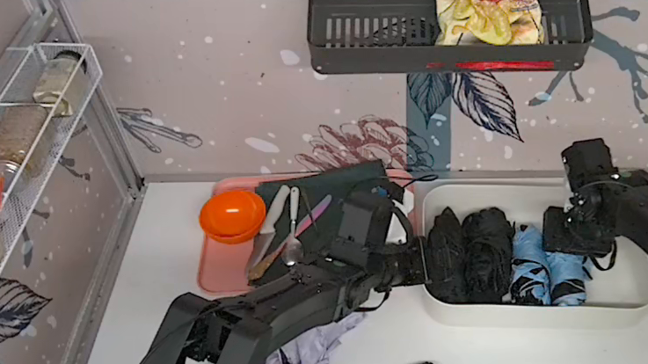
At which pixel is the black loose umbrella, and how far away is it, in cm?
(491, 254), 100.1 cm
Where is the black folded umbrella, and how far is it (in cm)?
(445, 251), 87.5 cm
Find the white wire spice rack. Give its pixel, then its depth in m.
(18, 122), 0.801 m
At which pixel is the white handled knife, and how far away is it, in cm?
(269, 226), 114.0 cm
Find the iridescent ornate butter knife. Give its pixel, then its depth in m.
(309, 221), 1.151 m
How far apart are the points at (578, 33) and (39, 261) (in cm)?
89.1
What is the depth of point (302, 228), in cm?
114.3
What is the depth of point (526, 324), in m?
1.010
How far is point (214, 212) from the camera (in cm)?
111.6
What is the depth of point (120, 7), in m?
1.008
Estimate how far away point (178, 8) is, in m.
1.028
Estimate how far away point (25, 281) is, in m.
0.957
